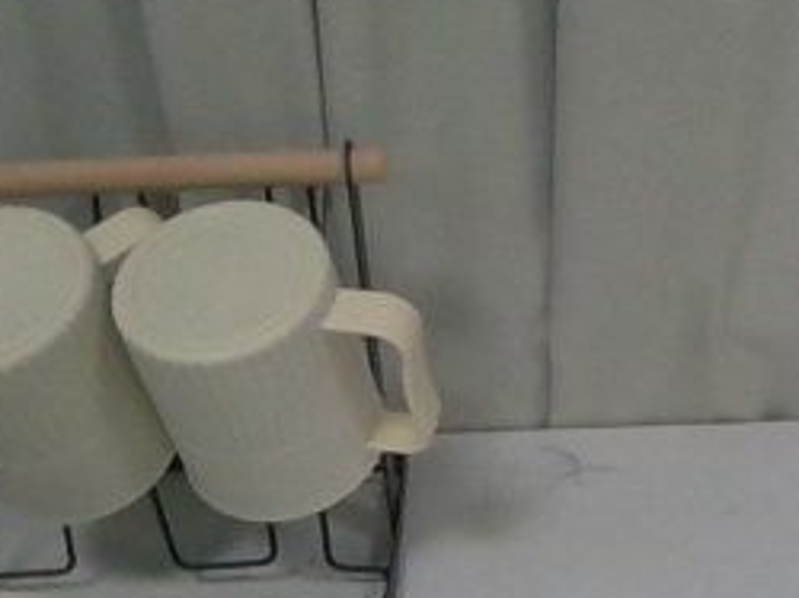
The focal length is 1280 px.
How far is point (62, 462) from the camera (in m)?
0.454
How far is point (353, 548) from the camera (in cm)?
55.8
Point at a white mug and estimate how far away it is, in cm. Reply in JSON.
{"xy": [238, 318], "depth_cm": 42.2}
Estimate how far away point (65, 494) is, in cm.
46.8
